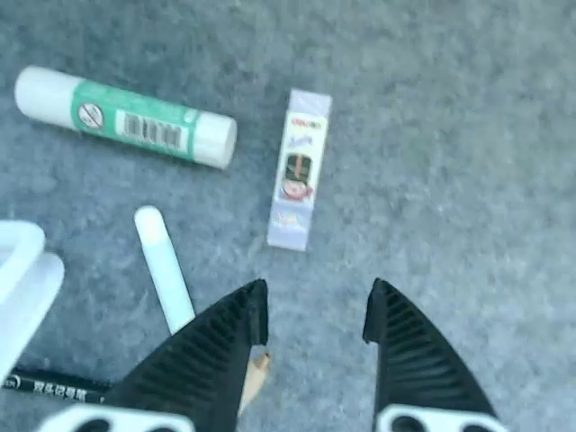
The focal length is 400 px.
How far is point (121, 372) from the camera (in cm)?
19.5
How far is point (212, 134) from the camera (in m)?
0.16
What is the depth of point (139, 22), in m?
0.17
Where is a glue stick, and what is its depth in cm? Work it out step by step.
Pixel: (50, 96)
Endpoints: (15, 87), (234, 146)
Size in pixels = √((234 − 15)² + (146 − 87)²) = 227 px
True size ≈ 8.8 cm
Depth = focal length × true size ÷ size in pixels = 400 × 8.8 ÷ 227 = 15.5 cm
